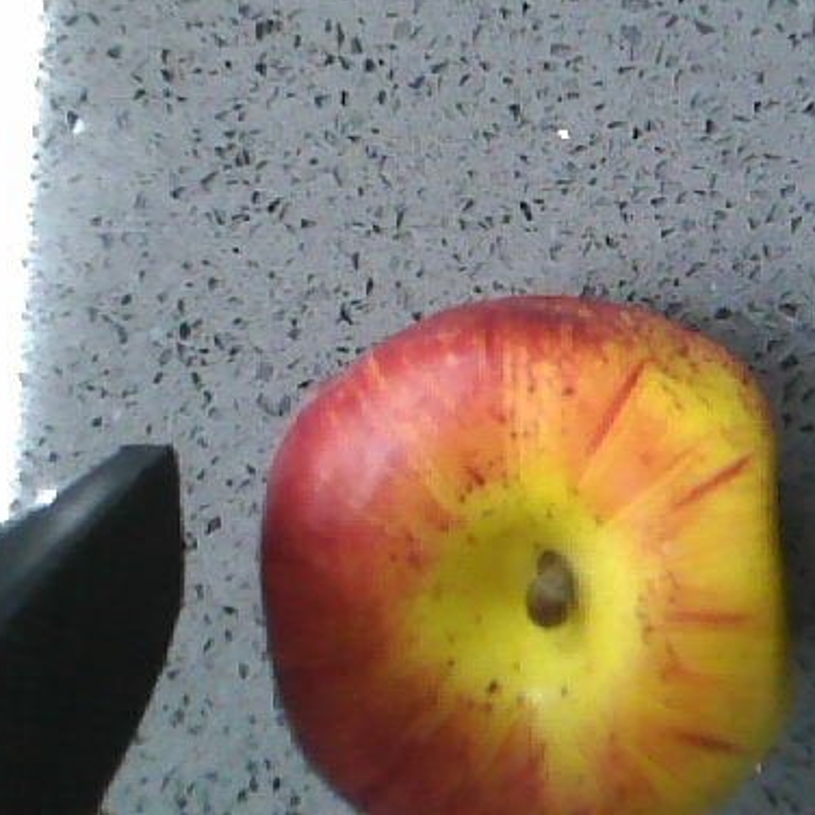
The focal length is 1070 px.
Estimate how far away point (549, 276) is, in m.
0.174
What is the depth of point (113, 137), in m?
0.178
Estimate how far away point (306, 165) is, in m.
0.177
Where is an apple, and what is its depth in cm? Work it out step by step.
Position in the image: (523, 560)
Opposite edges: (263, 555), (779, 555)
Span in the image = 779 - 263 = 516 px
Physical span ~ 5.6 cm
Distance from the camera = focal length * physical span / span in the image = 1070 * 5.6 / 516 = 11.6 cm
